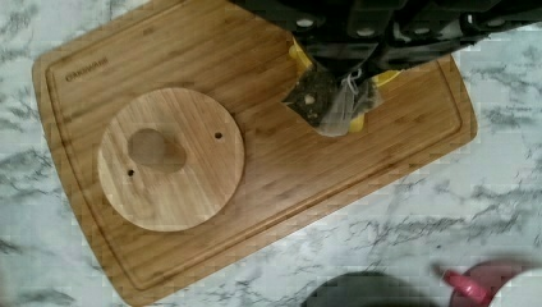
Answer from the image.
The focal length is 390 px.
[request] What's the camera's distance to the surface at (x=142, y=117) (centimetres)?
[reply] 39.2 cm
[request] How far is the surface at (x=288, y=88) located from the surface at (x=467, y=83) (centimetres)?
[reply] 19.5 cm
[request] Is the camera more than 62 cm away from the surface at (x=483, y=99)?
[reply] nope
[request] Need depth of the surface at (x=288, y=88) from the camera. Answer in centimetres.
[reply] 41.7 cm
[request] What is the true 3D distance from the surface at (x=19, y=91) to the surface at (x=142, y=117) (centimetres)?
[reply] 17.0 cm
[request] I want to know how far the surface at (x=467, y=83) is from the camera. Answer in centimetres.
[reply] 42.9 cm
